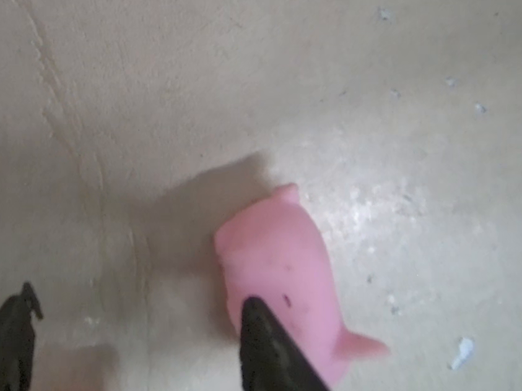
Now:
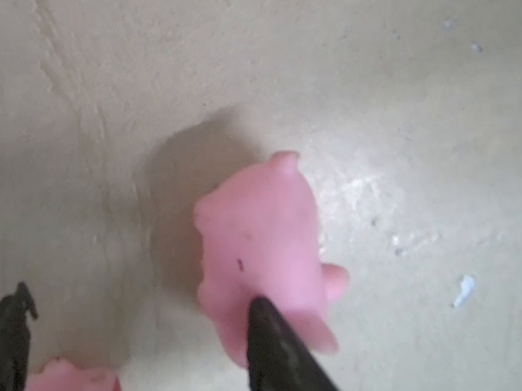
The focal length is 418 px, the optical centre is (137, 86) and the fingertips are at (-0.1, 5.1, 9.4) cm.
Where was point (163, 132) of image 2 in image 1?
[160, 182]
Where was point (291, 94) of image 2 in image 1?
[288, 148]
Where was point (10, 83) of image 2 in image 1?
[13, 129]
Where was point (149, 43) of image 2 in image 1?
[148, 94]
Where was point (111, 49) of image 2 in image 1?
[111, 99]
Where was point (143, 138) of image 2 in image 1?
[140, 187]
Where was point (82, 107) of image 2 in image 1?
[81, 154]
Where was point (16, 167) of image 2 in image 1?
[17, 209]
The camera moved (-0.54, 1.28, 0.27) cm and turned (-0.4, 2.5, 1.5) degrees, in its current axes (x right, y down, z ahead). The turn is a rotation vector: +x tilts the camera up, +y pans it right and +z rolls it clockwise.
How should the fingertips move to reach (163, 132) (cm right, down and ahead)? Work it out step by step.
Same point in image 1: (160, 182)
Lens distortion: small
With the camera's turn undone = (160, 182) rotated by (0.4, -2.5, -1.5) degrees = (144, 178)
Shift in y = 178 - 132 = 46 px
Pixels from centre = 178 - 86 = 92 px
Depth = (focal length × move down - pixels from centre × move ahead) / shift = (418 × 1.28 - 92 × 0.27) / 46 = (535.04 - 24.84) / 46 = 510.2 / 46 = 11.1 cm
Right of the camera = (x - centre x) × depth / focal length = (163 - 137) × 11.1 / 418 = 0.7 cm
Down from the camera = (y - centre y) × depth / focal length = (132 - 86) × 11.1 / 418 = 1.2 cm
From the fingertips = (right, down, depth) - fingertips = (0.7, 1.2, 11.1) - (-0.1, 5.1, 9.4) = (0.8, -3.9, 1.7) cm
Between the fingers? no
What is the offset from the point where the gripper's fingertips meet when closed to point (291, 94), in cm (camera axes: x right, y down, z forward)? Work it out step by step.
Same point in image 1: (288, 148)
Lens distortion: small
With the camera's turn undone = (288, 148) rotated by (0.4, -2.5, -1.5) degrees = (269, 140)
Shift in y = 140 - 94 = 46 px
Pixels from centre = 140 - 86 = 54 px
Depth = (focal length × move down - pixels from centre × move ahead) / shift = (418 × 1.28 - 54 × 0.27) / 46 = (535.04 - 14.58) / 46 = 520.46 / 46 = 11.3 cm
Right of the camera = (x - centre x) × depth / focal length = (291 - 137) × 11.3 / 418 = 4.2 cm
Down from the camera = (y - centre y) × depth / focal length = (94 - 86) × 11.3 / 418 = 0.2 cm
From the fingertips = (right, down, depth) - fingertips = (4.2, 0.2, 11.3) - (-0.1, 5.1, 9.4) = (4.3, -4.9, 1.9) cm
Between the fingers? no
